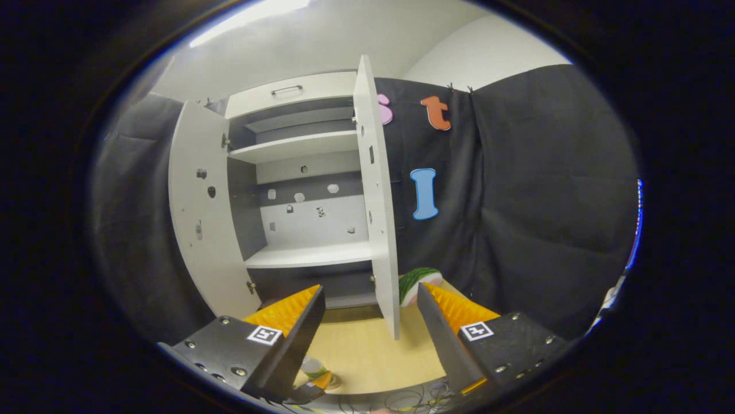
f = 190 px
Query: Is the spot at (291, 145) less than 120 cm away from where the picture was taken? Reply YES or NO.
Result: YES.
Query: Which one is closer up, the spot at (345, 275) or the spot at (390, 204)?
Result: The spot at (390, 204) is nearer.
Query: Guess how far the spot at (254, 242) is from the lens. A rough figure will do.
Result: Depth: 66 cm.
